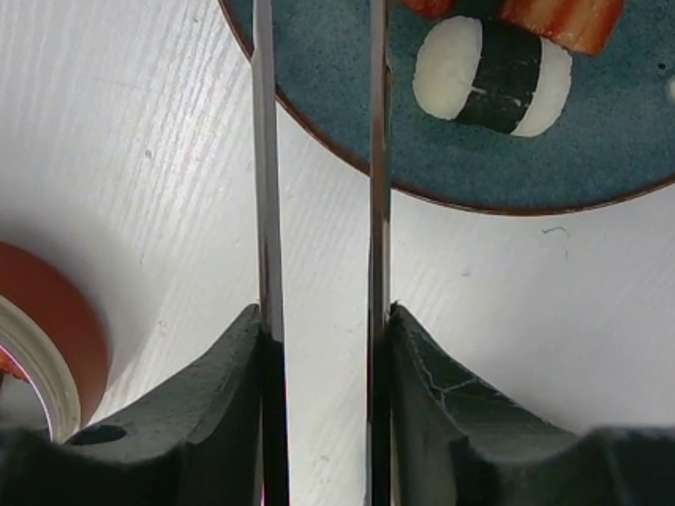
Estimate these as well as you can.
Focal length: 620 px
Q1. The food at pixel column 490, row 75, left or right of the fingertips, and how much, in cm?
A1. right by 4.9 cm

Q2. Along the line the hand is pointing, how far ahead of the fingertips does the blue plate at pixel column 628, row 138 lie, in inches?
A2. approximately 3.1 in

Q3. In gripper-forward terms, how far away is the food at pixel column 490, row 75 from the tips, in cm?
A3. approximately 7.4 cm

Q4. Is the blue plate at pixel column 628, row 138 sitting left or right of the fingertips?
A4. right

